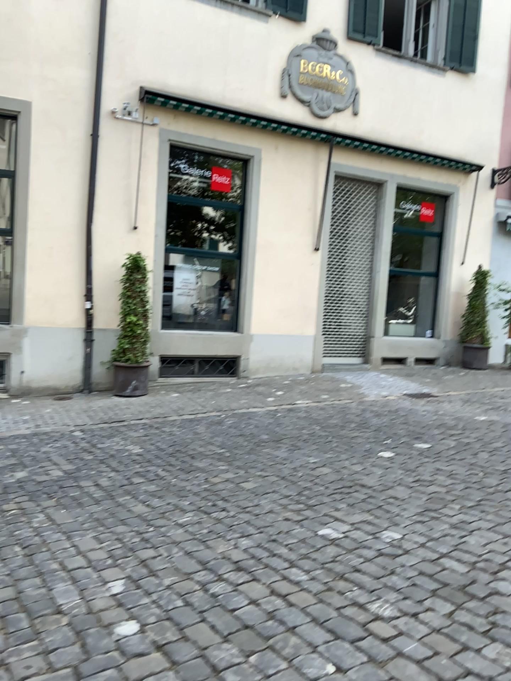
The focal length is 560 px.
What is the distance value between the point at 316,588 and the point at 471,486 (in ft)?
6.50

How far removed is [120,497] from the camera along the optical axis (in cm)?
408

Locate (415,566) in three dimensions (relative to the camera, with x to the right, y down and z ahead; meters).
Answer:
(0.82, 1.18, 2.91)

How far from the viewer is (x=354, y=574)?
9.29ft

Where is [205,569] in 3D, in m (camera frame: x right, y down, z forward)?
(-0.27, 1.20, 2.92)

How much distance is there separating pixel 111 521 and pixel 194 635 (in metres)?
1.46

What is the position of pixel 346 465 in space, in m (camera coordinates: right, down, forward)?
(0.76, 1.08, 4.77)

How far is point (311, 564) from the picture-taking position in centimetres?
296

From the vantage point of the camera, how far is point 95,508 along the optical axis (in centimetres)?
387

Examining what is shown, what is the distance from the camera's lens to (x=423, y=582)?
8.98 feet

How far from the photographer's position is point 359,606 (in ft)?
8.30

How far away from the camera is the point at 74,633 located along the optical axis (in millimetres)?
2369

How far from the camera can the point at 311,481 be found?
4367 mm

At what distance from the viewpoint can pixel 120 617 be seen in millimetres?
2480
